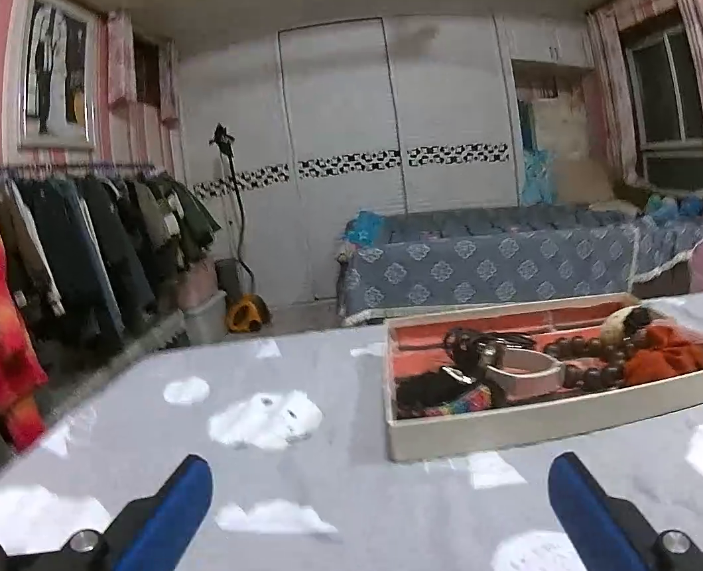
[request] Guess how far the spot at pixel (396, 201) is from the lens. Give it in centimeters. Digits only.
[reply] 346
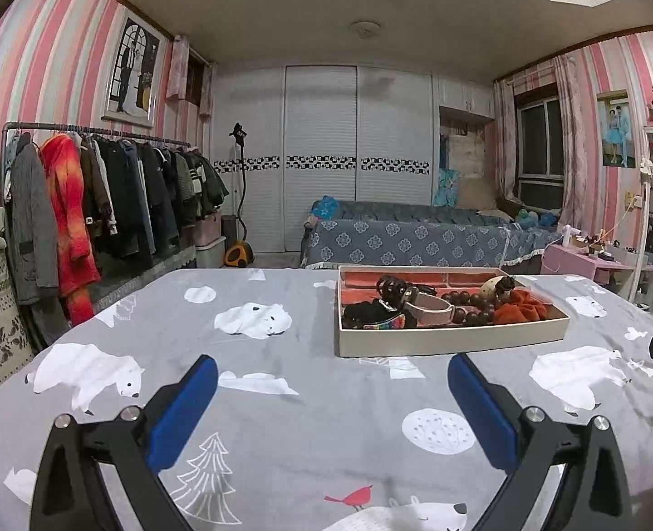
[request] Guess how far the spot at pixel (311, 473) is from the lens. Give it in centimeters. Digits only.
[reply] 15
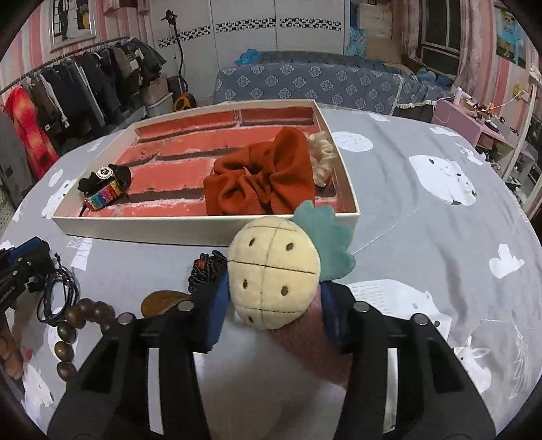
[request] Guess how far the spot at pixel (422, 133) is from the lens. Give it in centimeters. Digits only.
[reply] 27
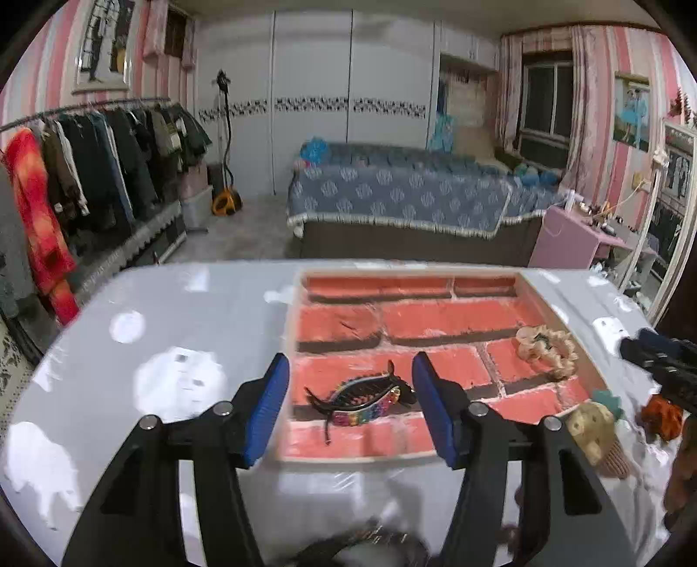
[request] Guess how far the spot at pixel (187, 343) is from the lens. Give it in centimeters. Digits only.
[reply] 26
